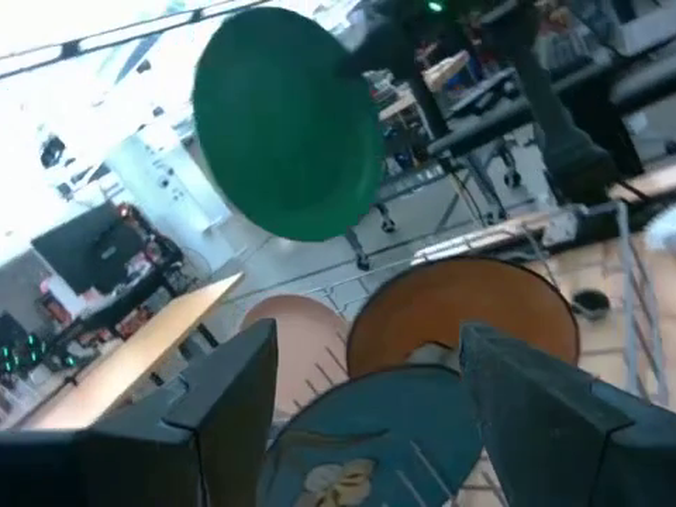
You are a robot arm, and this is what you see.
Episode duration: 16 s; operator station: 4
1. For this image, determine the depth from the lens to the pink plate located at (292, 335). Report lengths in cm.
Approximately 68.1 centimeters.
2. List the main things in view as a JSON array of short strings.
["green plate", "brown plate with dark rim", "pink plate", "blue plate with flower design", "wire dish rack", "black gripper fingers", "robot arm", "wooden tabletop"]
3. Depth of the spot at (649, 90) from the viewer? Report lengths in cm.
Approximately 99.9 centimeters.
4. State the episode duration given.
16 s
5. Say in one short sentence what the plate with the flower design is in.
The plate with the flower design is in a wire dish rack.
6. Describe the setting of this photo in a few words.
A robotics lab or workshop
